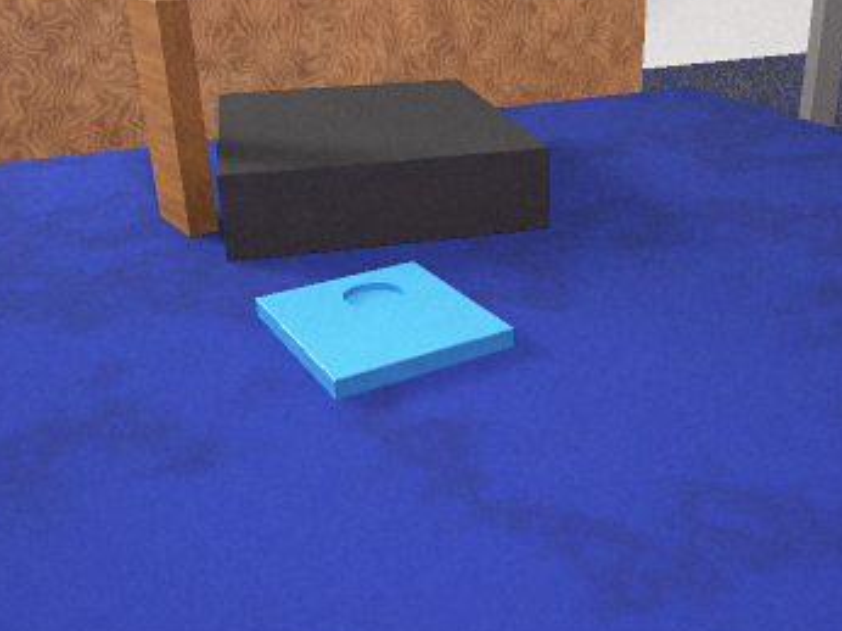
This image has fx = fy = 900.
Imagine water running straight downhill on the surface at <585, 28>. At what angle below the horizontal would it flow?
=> 90°
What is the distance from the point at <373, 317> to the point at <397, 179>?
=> 0.12 meters
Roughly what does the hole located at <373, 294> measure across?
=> 0.03 meters
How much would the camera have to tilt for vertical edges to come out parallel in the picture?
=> 25°
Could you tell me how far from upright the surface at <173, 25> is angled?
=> 1°
